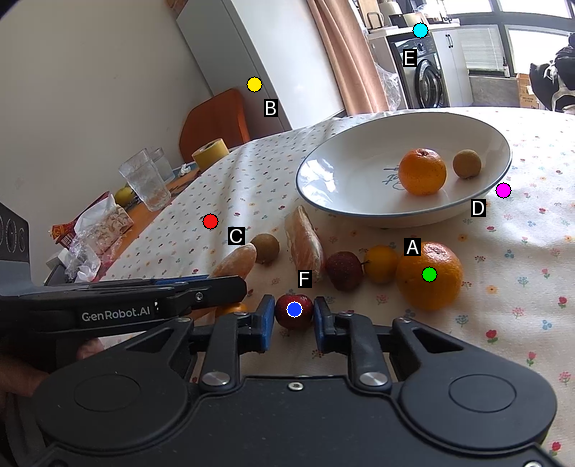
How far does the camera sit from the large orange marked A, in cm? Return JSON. {"result_cm": 12.5}
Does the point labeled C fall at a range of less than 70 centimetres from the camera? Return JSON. {"result": true}
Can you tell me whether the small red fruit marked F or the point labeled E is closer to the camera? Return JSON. {"result": "small red fruit marked F"}
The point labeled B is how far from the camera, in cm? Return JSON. {"result_cm": 95.8}
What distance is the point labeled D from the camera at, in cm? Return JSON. {"result_cm": 18.0}
